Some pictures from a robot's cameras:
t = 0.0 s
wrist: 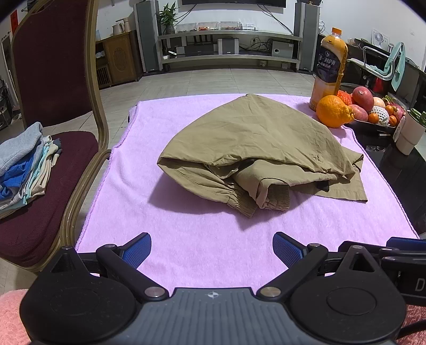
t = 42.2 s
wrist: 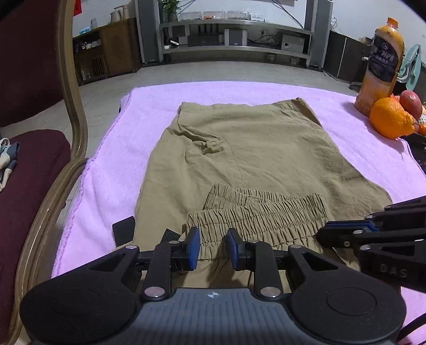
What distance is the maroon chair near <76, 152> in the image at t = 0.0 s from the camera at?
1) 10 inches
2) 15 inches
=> 2) 15 inches
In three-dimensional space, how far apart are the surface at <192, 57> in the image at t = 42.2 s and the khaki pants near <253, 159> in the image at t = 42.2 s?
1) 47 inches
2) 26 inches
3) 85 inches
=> 3) 85 inches
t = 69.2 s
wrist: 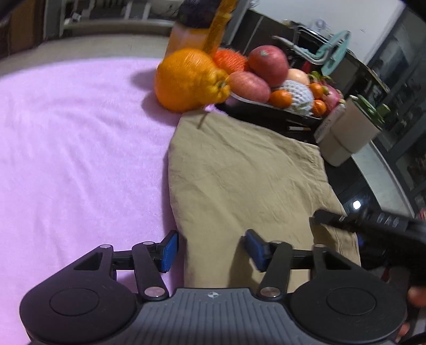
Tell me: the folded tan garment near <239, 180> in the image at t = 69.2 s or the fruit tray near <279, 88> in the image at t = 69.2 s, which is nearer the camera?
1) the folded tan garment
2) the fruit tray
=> 1) the folded tan garment
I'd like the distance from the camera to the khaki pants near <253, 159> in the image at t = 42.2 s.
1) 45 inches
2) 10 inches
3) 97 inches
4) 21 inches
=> 2) 10 inches
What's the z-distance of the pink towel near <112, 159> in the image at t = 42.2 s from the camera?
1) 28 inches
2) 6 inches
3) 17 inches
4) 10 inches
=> 4) 10 inches
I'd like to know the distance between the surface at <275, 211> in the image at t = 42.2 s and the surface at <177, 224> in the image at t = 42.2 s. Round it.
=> 4 inches.
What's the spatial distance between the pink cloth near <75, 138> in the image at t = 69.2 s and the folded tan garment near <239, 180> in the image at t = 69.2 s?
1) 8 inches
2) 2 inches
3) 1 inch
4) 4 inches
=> 1) 8 inches
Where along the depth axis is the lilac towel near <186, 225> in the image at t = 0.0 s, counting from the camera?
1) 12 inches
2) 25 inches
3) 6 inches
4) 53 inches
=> 1) 12 inches
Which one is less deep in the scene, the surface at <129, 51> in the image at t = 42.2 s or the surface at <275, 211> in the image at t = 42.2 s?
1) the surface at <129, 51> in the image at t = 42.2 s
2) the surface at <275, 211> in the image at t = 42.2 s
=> 2) the surface at <275, 211> in the image at t = 42.2 s
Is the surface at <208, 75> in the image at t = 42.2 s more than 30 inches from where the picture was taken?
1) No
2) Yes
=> 2) Yes
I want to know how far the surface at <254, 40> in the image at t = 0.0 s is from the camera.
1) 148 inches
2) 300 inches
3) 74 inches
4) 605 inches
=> 3) 74 inches
